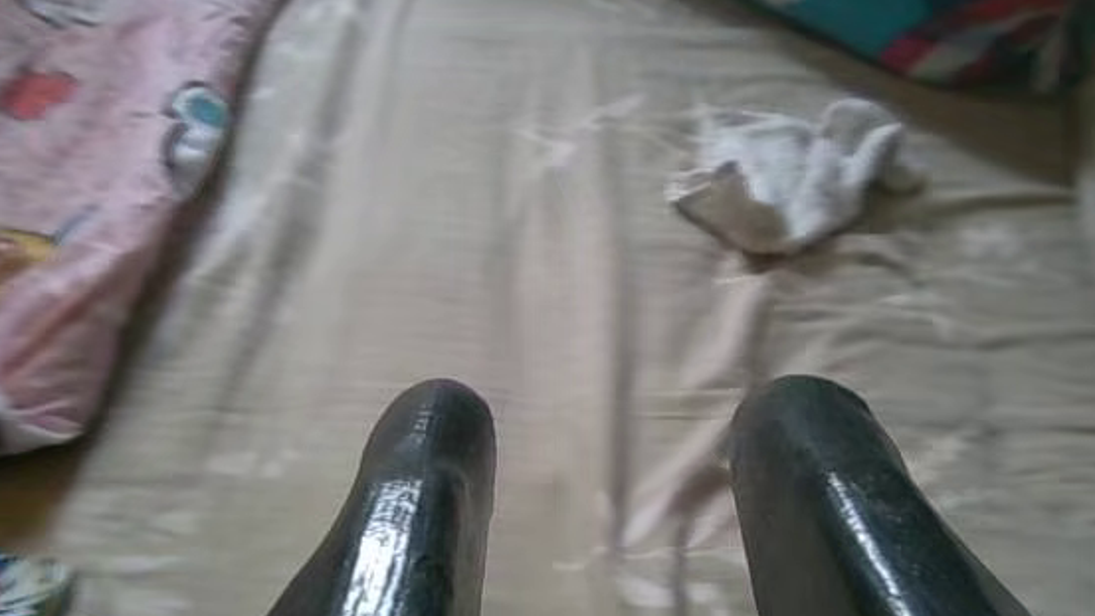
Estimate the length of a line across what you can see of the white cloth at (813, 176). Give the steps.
Physical size ≈ 20.2 cm
Endpoints: (667, 190), (920, 167)
Size in pixels = √((920 − 667)² + (190 − 167)²) = 254 px
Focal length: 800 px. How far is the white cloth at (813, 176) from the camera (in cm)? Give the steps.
Distance from the camera = focal length × physical size / size in pixels = 800 × 20.2 / 254 = 63.6 cm
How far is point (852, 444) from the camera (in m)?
0.08
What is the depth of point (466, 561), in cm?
7.4
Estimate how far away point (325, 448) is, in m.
0.45
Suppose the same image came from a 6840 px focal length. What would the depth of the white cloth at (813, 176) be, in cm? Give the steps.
Distance from the camera = focal length × physical size / size in pixels = 6840 × 20.2 / 254 = 544.0 cm
